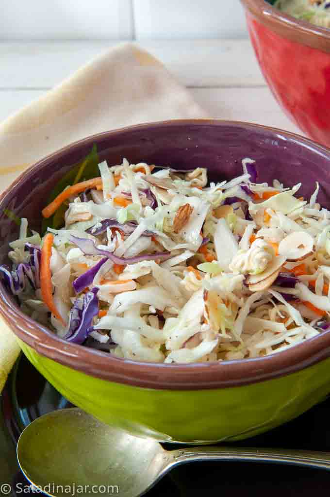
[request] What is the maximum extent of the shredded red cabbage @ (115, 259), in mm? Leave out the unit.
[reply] 46
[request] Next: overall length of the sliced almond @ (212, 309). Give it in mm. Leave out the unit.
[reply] 17
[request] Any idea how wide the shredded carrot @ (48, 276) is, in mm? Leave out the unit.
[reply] 5
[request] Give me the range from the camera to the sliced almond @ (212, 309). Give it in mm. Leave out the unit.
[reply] 388
